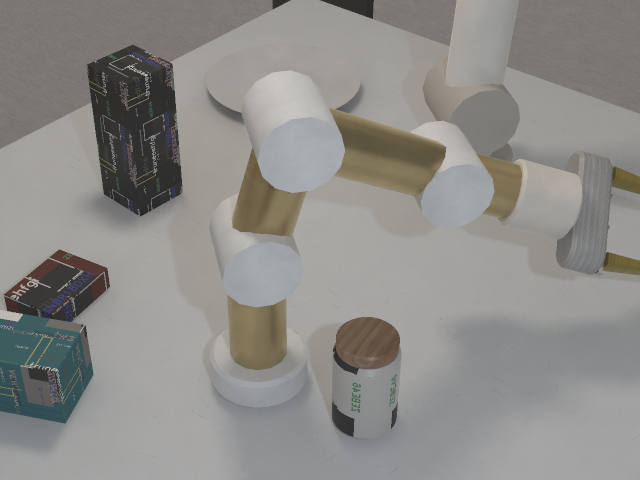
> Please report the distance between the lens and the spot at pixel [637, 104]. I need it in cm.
Roughly 340 cm from the viewpoint.
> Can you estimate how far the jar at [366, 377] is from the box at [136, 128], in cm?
About 45 cm.
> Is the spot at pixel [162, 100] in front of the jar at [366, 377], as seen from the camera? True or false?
False
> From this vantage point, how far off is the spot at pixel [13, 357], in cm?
It's 101 cm away.
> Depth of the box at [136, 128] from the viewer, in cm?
The box at [136, 128] sits about 124 cm away.
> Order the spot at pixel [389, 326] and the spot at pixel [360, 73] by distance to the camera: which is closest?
The spot at pixel [389, 326] is closer to the camera.
